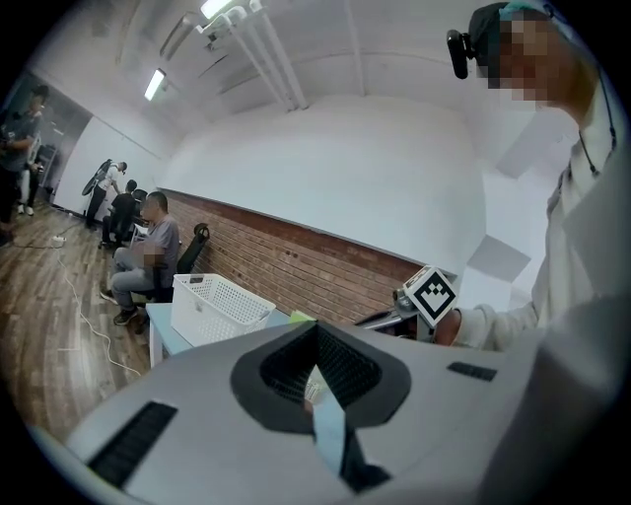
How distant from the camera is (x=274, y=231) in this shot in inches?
49.16

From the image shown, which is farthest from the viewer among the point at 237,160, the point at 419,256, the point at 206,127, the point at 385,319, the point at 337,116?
the point at 206,127

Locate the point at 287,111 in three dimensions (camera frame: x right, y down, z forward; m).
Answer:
(-0.335, -1.692, 1.425)

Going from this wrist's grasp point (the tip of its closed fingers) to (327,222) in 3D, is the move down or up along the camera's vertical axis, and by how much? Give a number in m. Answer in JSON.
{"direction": "up", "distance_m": 0.234}

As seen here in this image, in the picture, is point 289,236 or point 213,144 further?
point 213,144

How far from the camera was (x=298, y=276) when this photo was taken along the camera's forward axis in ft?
3.619

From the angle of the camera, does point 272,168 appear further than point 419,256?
Yes

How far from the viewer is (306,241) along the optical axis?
1.144m

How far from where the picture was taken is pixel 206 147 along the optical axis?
1885 mm

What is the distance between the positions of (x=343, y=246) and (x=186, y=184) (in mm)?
2516

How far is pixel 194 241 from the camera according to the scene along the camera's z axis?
1276 mm

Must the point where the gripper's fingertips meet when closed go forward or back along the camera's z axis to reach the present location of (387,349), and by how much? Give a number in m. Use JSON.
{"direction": "back", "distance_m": 0.051}

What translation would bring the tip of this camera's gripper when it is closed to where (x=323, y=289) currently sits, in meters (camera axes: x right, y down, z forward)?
(0.056, 0.228, 0.918)

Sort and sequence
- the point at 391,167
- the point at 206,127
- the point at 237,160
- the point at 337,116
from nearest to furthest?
the point at 391,167, the point at 337,116, the point at 237,160, the point at 206,127

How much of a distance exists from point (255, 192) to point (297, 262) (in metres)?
0.729

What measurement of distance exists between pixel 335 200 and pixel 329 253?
378 mm

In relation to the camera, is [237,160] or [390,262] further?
[237,160]

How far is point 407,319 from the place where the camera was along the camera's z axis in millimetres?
191

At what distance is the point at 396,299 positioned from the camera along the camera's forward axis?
0.248 m

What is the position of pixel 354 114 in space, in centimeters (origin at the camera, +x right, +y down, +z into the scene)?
(38.3, -130.1, 111.9)

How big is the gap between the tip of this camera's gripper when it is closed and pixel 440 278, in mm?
192

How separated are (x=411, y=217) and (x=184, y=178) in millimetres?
3151

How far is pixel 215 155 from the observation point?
5.517 feet

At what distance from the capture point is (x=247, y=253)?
50.63 inches

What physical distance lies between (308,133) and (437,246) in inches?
56.38

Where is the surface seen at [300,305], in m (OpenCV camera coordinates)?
(-0.107, 0.409, 1.051)

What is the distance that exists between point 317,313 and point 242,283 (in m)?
0.730
